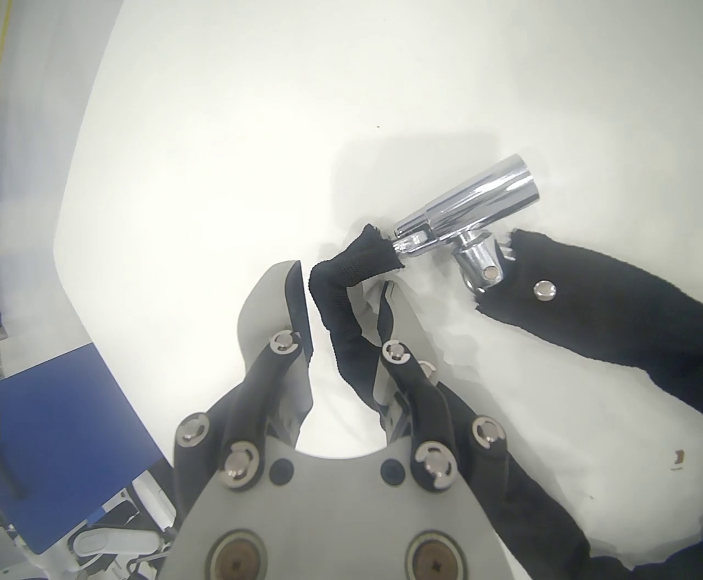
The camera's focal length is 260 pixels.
Relative to the camera, the spot at (210, 235) sits at a depth of 17.8 cm.
From the lens, the spot at (201, 132) is about 15.4 cm away.
The spot at (210, 235) lies at a distance from the spot at (442, 328) of about 15.8 cm.
The estimated distance from the spot at (456, 308) to the spot at (201, 132) is 17.6 cm.
Seen from the camera, the spot at (442, 328) lies further off than the spot at (585, 323) by about 3.6 cm.
Weighing the spot at (471, 461) against the spot at (456, 308) for camera distance, the nearer is the spot at (471, 461).
The range from the camera to the spot at (478, 306) is 10.9 cm.
